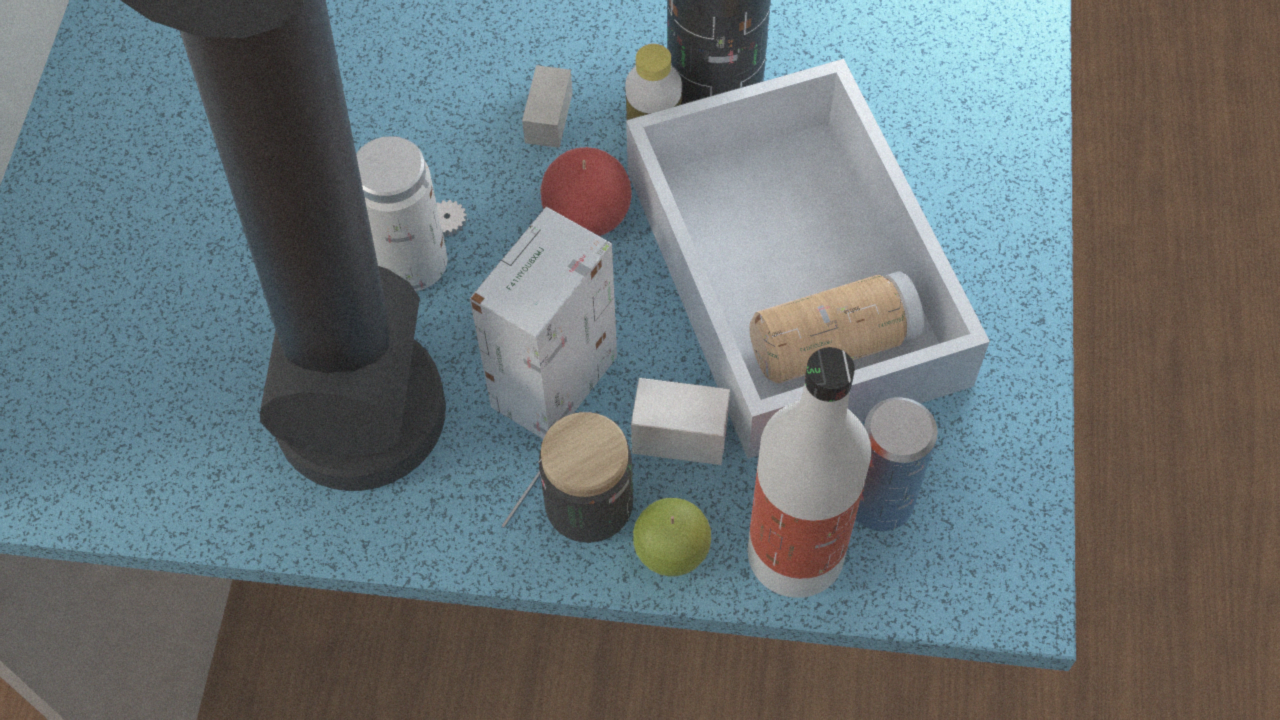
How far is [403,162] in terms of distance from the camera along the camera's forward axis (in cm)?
129.6

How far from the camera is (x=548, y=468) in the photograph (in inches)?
47.94

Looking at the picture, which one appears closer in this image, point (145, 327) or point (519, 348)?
point (519, 348)

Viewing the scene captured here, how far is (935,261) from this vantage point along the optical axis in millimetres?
1332

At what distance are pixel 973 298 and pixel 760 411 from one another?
0.824 ft

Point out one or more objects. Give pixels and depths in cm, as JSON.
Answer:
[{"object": "box", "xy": [547, 322], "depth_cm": 119.2}, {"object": "jar", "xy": [836, 323], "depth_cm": 132.0}]

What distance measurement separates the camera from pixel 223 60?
0.89 metres

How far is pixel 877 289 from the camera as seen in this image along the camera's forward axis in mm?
1333

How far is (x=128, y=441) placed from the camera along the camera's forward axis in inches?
52.94

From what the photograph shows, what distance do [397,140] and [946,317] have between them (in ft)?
1.53

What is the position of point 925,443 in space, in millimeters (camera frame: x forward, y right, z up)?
(1187, 206, -60)

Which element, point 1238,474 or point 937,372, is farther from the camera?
point 1238,474

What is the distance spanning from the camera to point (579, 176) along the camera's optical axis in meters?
1.38

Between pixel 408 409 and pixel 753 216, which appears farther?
pixel 753 216

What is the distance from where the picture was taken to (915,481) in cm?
122.3

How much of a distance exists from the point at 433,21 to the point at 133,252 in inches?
14.01

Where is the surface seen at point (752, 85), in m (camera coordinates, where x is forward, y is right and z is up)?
(1.420, 0.097, 0.237)

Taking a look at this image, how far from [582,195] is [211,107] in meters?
0.47
